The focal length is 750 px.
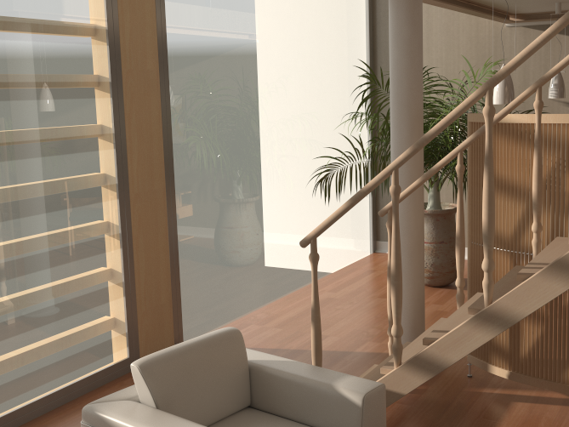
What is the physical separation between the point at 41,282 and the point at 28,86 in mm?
1104

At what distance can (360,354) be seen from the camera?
17.0ft

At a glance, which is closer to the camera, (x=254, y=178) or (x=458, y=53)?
(x=254, y=178)

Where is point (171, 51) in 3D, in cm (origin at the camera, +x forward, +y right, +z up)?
(523, -78, 112)

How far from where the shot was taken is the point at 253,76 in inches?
241

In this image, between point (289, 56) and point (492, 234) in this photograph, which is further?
point (289, 56)

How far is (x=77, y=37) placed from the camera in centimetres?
449

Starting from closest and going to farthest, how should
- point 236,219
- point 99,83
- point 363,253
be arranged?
point 99,83 → point 236,219 → point 363,253

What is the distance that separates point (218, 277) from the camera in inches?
231

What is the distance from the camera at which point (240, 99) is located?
5982 mm

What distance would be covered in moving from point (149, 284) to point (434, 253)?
8.85 feet

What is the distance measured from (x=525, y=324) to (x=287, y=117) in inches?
122

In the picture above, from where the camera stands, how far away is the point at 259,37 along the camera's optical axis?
6.17 m

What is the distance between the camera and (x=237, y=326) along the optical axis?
592 cm

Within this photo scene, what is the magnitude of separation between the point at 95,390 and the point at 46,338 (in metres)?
0.54

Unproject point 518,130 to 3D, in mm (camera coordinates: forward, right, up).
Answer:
(4105, 1293, 458)

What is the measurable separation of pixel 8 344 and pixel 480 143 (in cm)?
288

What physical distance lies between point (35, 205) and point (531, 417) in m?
2.98

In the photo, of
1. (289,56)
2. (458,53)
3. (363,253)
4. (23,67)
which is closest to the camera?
(23,67)

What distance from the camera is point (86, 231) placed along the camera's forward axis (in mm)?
4635

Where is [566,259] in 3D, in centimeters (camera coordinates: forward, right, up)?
(295, 112, -18)

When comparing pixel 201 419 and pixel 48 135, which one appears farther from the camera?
pixel 48 135

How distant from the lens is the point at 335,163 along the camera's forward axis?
6797 millimetres
